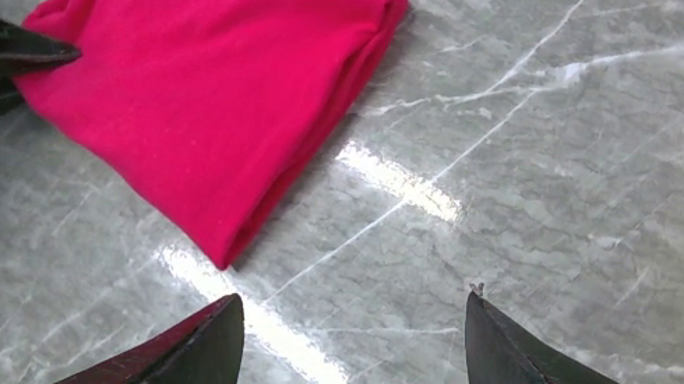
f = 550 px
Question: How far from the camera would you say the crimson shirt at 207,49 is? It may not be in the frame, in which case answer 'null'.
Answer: ~37.8cm

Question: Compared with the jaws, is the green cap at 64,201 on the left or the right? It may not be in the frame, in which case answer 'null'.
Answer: null

